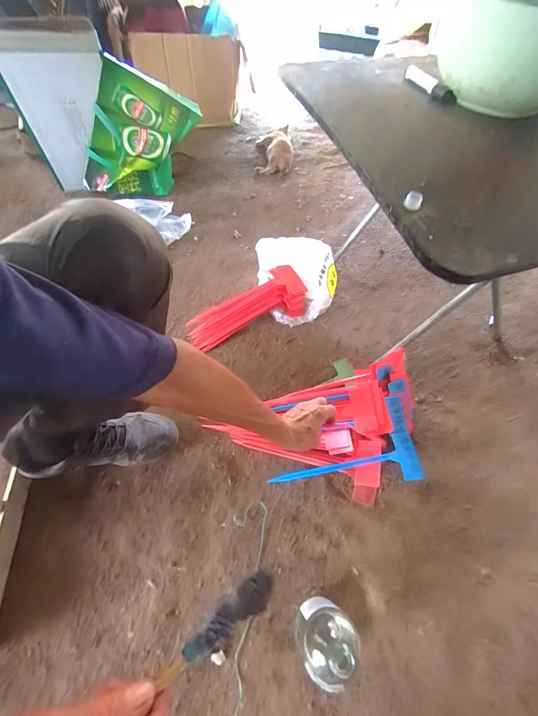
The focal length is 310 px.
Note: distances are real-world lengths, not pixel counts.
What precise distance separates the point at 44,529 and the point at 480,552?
783 millimetres

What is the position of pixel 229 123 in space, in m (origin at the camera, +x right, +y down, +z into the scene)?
(-0.171, -1.073, 1.340)

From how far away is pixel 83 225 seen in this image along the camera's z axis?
0.306 metres

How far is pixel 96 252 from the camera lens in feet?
1.024

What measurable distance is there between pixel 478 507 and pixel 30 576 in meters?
0.809

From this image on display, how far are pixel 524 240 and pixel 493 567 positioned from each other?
1.945 feet

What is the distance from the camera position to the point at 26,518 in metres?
0.595

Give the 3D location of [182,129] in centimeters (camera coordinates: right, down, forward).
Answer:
(-27.0, -73.9, 95.5)

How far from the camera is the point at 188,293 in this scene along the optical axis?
2.760 ft

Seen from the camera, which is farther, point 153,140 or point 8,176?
point 8,176

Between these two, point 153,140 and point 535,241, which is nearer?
point 535,241

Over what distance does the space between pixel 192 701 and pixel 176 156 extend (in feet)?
5.053

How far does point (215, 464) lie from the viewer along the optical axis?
660 millimetres

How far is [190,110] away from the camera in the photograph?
0.970 meters

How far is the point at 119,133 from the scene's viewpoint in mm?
953

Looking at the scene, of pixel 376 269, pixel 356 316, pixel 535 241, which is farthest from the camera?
pixel 376 269

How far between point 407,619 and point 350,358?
1.611ft

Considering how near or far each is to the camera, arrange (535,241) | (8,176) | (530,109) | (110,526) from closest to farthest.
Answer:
(535,241) < (530,109) < (110,526) < (8,176)

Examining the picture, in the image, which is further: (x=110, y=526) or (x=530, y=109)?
(x=110, y=526)

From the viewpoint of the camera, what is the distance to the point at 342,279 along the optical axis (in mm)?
909

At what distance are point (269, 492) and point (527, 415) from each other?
61.9 cm

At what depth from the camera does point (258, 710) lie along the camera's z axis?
50.6 cm

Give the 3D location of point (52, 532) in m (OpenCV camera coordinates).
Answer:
(-0.370, 0.297, 0.590)
